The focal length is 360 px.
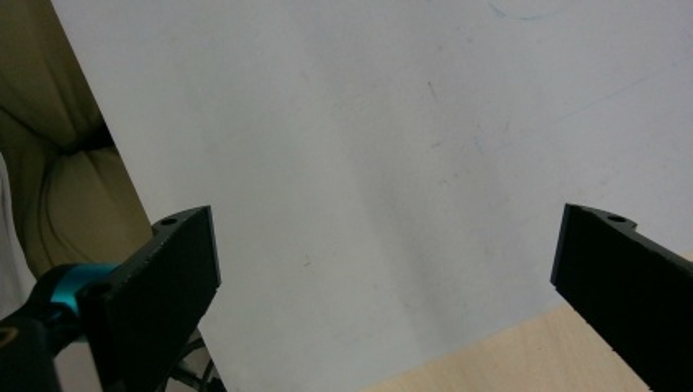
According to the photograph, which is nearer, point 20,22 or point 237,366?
point 237,366

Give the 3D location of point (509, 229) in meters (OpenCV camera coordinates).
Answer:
(0.118, 0.025, 0.257)

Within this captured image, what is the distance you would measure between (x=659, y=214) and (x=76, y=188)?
564 millimetres

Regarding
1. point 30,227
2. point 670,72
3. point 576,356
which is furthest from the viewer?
point 30,227

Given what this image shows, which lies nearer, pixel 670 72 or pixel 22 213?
pixel 670 72

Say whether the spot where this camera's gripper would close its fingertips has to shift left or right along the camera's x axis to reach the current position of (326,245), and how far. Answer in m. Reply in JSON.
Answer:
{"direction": "left", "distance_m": 0.024}

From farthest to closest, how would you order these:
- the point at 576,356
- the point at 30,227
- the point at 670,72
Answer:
the point at 30,227
the point at 576,356
the point at 670,72

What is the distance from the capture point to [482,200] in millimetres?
258

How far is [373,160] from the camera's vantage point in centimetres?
26.3

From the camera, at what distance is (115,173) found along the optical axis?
417 millimetres

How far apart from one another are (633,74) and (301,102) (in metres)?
0.238

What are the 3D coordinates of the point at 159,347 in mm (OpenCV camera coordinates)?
(-38, 31, 71)

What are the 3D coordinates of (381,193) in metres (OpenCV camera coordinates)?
(0.026, -0.001, 0.262)

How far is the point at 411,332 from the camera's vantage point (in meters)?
0.262

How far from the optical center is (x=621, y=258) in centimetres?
7.5

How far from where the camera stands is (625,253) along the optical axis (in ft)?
0.244

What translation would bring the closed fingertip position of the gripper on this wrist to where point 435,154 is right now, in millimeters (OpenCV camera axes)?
(57, -37, 147)

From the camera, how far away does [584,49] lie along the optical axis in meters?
0.252

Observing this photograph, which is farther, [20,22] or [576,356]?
[20,22]

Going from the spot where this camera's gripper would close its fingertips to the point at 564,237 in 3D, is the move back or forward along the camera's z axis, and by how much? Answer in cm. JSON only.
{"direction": "back", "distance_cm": 1.8}

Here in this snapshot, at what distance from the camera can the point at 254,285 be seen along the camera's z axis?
26.9 cm

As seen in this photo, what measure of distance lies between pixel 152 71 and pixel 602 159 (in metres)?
0.341

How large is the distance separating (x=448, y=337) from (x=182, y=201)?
0.225 meters

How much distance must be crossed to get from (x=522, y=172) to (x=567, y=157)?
0.111 feet

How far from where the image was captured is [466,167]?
0.847 ft

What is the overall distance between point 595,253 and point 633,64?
24.5 centimetres

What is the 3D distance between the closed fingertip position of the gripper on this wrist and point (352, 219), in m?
0.152
